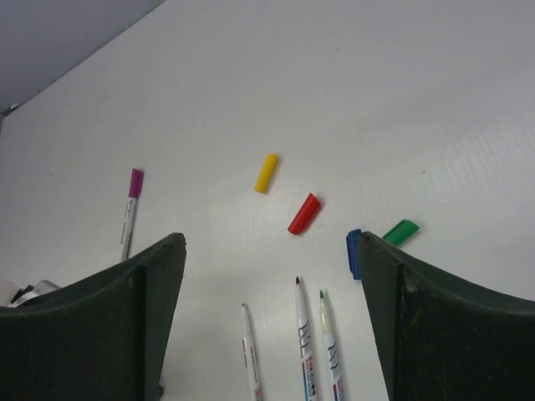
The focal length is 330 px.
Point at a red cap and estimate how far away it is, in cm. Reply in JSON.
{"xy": [311, 206], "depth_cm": 30.6}
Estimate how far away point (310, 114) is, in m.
0.34
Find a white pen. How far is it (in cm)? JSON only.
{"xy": [249, 350], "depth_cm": 30.6}
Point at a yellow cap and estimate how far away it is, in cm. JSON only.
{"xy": [262, 183], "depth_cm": 34.0}
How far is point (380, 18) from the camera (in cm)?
32.5
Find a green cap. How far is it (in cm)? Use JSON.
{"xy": [405, 227], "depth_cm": 26.0}
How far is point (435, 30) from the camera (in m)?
0.29
